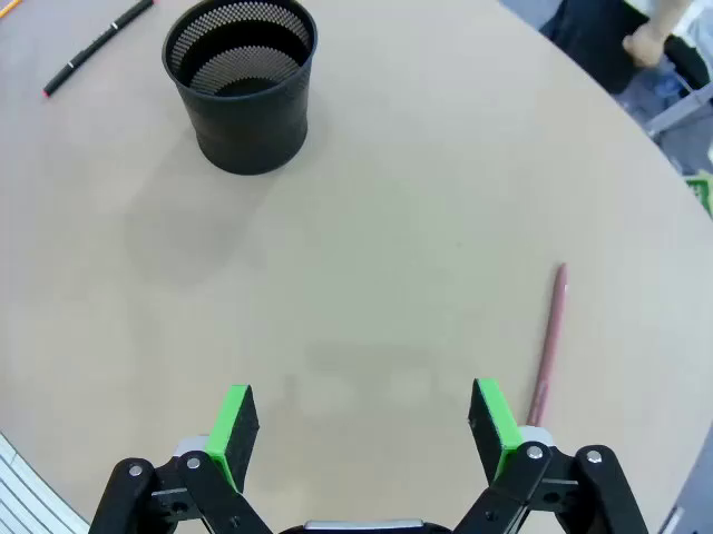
Input: What is the true 3D distance from the pinkish-red pen at <550, 343> to pixel <196, 215> (m)? Round it. Reply in plain English.
Output: Approximately 0.28m.
Input: Camera distance of the pinkish-red pen at <550, 343> (m)? Round it. Reply in plain English.
Output: Looks like 0.28m.
Input: How far is pixel <196, 215> from me, looking through this camera (m)? Round it. Reply in plain English.
Output: Roughly 0.26m from the viewpoint.
